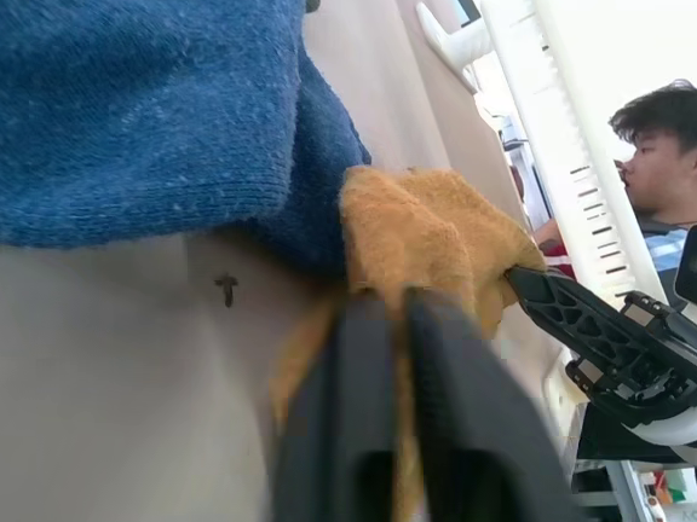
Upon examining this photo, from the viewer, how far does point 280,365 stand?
0.405ft

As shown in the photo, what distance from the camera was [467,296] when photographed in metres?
0.122

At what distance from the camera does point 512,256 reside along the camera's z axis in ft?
0.736

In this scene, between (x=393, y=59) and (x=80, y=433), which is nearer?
(x=80, y=433)

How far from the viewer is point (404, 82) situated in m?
0.324

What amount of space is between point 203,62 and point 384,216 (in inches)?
2.06

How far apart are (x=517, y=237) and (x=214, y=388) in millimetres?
168

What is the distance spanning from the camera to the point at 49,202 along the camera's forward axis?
0.073m

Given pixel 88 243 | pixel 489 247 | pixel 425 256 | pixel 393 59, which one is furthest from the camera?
pixel 393 59

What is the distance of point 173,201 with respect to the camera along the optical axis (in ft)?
0.256

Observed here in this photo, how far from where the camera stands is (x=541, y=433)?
0.202ft

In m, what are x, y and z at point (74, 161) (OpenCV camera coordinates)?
(-0.047, -0.017, 0.080)

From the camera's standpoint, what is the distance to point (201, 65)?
0.098m

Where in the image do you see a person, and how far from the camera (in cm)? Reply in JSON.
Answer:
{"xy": [667, 141], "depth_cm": 86.8}

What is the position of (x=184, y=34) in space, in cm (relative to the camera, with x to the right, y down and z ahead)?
(-3.4, -4.7, 9.8)

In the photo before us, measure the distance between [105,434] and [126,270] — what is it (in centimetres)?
3.2

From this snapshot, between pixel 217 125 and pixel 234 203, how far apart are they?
1.7cm
